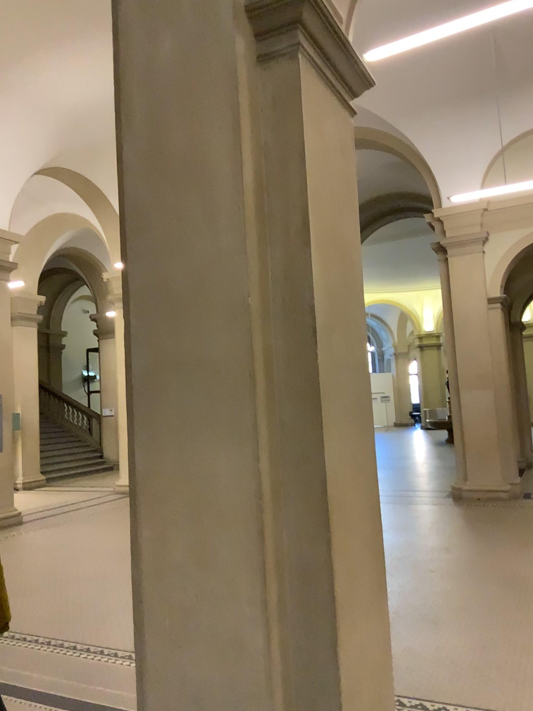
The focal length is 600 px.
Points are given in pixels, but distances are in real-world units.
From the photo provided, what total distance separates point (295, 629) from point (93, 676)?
227 centimetres

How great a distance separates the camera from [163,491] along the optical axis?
2238mm

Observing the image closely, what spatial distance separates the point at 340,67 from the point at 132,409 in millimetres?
1648

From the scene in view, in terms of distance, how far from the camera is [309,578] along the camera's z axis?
215 centimetres

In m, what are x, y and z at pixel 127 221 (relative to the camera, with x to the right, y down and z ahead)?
(-0.55, -0.53, 2.35)

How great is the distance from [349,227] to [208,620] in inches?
64.7

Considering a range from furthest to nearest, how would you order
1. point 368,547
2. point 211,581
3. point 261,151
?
1. point 368,547
2. point 261,151
3. point 211,581

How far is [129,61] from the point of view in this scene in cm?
240

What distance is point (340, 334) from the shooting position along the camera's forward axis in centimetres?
249

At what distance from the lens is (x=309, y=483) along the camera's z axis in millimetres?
2181

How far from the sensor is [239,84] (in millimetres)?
2182

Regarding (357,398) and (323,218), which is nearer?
(323,218)

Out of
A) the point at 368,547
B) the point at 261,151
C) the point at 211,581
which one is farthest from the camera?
the point at 368,547

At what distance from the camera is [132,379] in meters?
2.34

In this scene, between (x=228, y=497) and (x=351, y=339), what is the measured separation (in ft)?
2.90

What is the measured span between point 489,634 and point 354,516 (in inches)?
91.6

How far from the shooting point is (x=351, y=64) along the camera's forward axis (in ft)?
8.25

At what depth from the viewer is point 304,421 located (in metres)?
2.19

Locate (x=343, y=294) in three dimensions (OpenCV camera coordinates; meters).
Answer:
(0.32, -0.26, 2.52)

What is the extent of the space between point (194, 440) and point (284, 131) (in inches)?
48.6

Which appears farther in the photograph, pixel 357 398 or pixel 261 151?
pixel 357 398

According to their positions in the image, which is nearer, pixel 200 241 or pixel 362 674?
pixel 200 241

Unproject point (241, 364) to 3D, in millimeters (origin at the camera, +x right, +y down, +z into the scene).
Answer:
(-87, 34, 2127)
